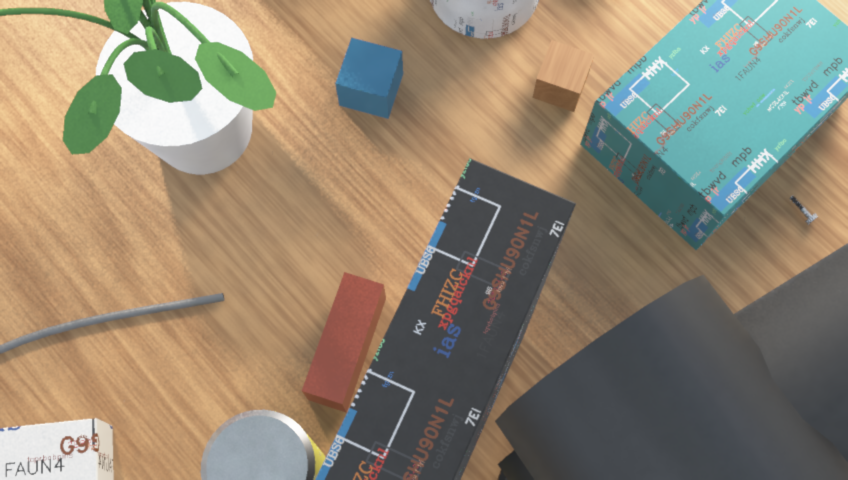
Find out if the block @ (x=344, y=342) is farther than 140 cm from the camera
A: No B: Yes
A
Checking: how far is the box @ (x=720, y=107) from my camera right now?
A: 118.2 cm B: 73.7 cm C: 189.4 cm
B
Depth reading at the point at (x=222, y=155)?
A: 77.5 cm B: 39.7 cm
A
How far away from the viewer does the cube @ (x=369, y=78) sit?
A: 121.4 cm B: 186.8 cm C: 78.9 cm
C
Judging from the image, how far is the box @ (x=720, y=107) from the block @ (x=344, y=342)?
A: 14.5 cm B: 7.0 cm C: 61.2 cm D: 29.8 cm
D
